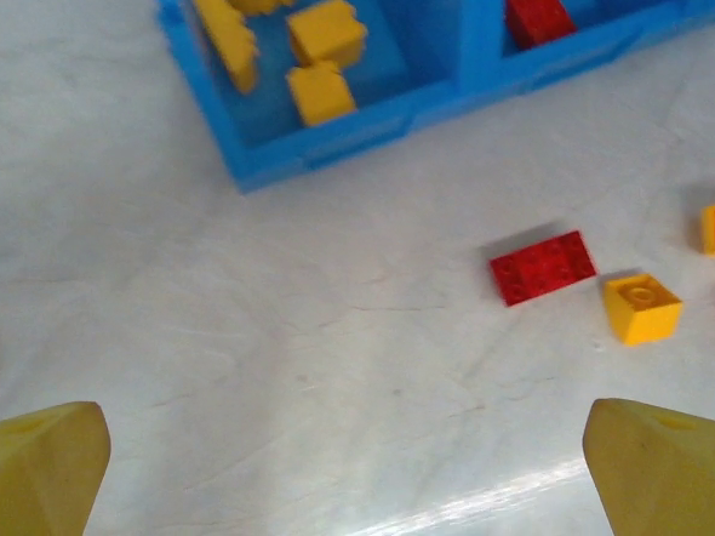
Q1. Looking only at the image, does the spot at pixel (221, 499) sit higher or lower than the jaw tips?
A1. lower

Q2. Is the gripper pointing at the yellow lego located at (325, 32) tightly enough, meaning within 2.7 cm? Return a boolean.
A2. false

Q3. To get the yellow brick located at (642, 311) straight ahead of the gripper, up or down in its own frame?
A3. down

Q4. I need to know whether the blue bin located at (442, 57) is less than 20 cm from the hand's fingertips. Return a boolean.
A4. false

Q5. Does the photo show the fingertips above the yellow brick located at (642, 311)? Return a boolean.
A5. false

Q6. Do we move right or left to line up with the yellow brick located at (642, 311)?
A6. right

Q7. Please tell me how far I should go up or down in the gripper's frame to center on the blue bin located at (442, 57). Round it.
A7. up 5 cm

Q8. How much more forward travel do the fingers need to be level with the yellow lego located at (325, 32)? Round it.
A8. 27 cm

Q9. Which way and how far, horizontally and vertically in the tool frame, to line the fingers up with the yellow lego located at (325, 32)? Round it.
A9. left 1 cm, up 6 cm

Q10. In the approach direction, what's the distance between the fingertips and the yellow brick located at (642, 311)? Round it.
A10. 17 cm

